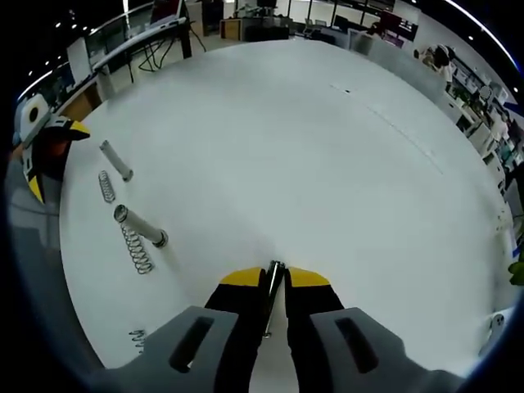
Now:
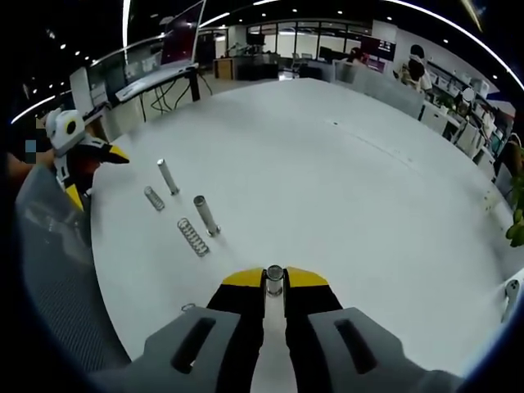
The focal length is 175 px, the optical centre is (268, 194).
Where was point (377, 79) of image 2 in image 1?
[394, 54]
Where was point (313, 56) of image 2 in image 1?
[327, 24]
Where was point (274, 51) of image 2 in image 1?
[286, 16]
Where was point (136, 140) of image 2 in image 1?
[114, 107]
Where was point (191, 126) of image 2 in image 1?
[170, 86]
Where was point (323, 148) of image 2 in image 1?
[329, 120]
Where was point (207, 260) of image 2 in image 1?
[153, 275]
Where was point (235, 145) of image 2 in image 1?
[212, 108]
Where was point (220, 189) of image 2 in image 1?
[179, 172]
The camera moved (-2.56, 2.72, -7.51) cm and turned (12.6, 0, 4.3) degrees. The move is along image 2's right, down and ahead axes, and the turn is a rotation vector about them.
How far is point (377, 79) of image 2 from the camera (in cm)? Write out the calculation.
Same point in image 1: (394, 54)
Lens distortion: too large to triangulate
Depth by eye ≈ 72.1 cm
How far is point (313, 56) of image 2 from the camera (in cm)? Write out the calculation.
Same point in image 1: (327, 24)
Lens distortion: too large to triangulate
Depth by eye ≈ 392.1 cm
